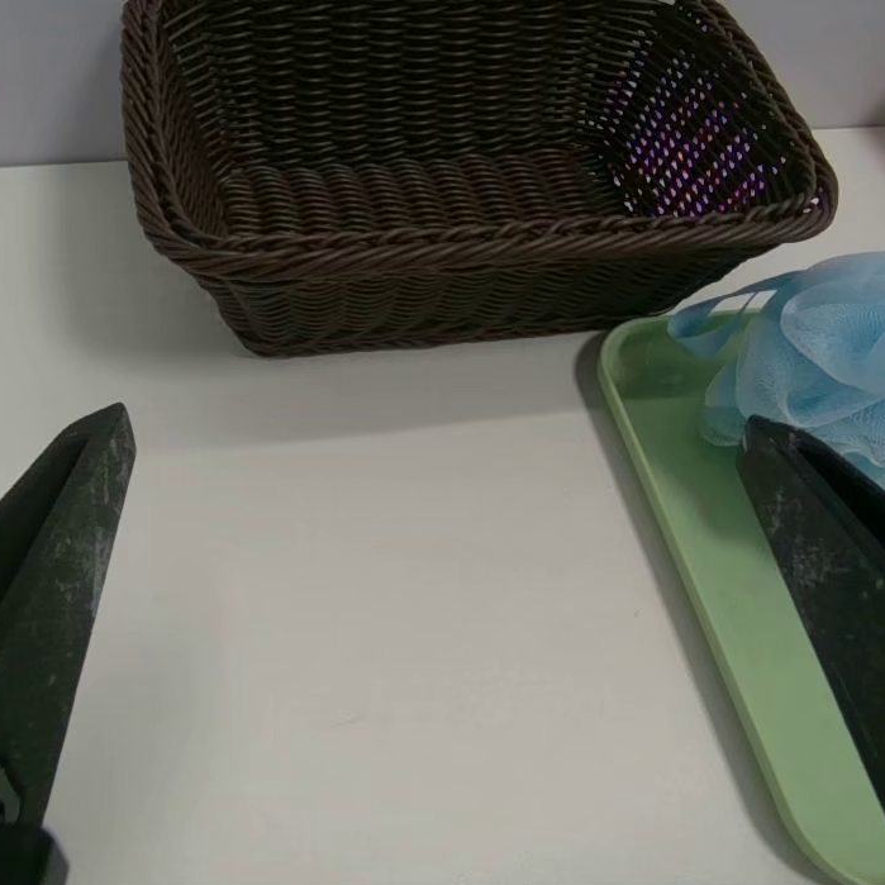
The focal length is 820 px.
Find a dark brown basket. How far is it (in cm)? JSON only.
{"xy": [436, 172], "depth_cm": 47.0}
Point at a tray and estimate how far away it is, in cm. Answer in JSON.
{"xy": [655, 381], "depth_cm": 40.4}
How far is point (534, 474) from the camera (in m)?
0.37
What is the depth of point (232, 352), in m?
0.40
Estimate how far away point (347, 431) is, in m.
0.38
